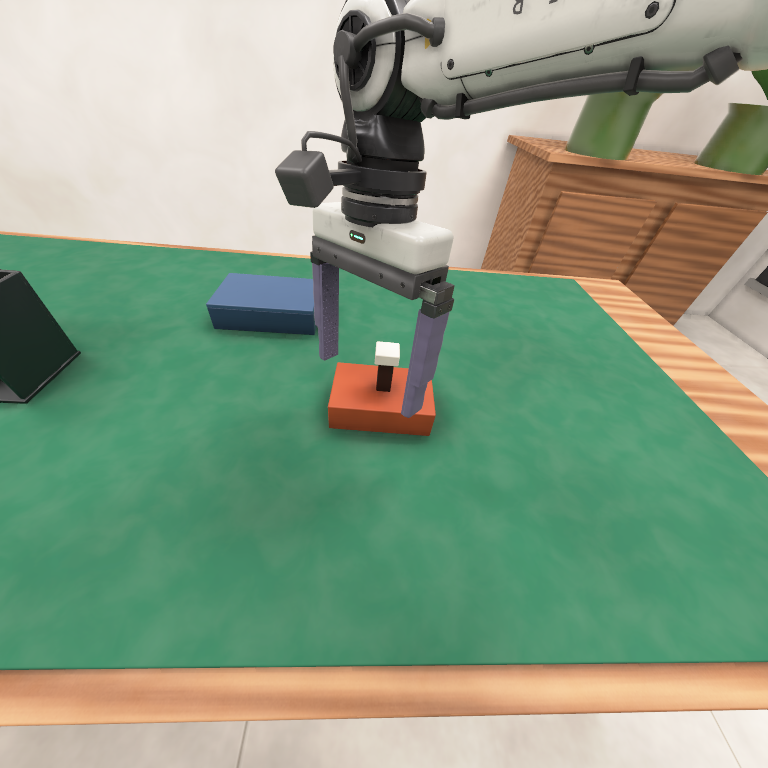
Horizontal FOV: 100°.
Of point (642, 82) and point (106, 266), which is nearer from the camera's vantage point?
point (642, 82)

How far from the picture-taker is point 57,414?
0.418 m

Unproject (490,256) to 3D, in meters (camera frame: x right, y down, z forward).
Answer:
(0.671, -0.804, 2.020)

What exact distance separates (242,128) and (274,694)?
2.262 m

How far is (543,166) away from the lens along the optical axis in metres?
1.449

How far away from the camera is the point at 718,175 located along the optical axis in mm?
1367

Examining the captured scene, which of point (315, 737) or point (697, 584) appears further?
point (315, 737)

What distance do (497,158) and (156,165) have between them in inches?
75.88

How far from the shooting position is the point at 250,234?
2.074 m

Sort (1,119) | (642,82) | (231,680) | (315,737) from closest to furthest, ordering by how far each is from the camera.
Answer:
(642,82), (231,680), (315,737), (1,119)

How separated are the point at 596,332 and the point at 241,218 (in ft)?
6.896

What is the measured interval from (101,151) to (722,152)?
3.038m

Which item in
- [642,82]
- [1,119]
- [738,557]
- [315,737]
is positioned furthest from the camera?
[1,119]

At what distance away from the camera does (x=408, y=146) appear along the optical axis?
0.761ft

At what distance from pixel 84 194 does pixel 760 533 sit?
2.996 meters

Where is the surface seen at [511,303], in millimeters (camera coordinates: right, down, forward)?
(298, -188, 749)

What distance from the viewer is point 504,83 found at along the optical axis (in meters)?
0.167

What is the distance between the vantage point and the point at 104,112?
1650mm

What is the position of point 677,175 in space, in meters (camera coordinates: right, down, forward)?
(1.290, -0.916, 1.408)

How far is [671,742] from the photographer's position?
0.803 metres

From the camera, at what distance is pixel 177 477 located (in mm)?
370

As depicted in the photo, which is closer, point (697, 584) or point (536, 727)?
point (697, 584)

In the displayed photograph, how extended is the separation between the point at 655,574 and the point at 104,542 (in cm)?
56.4
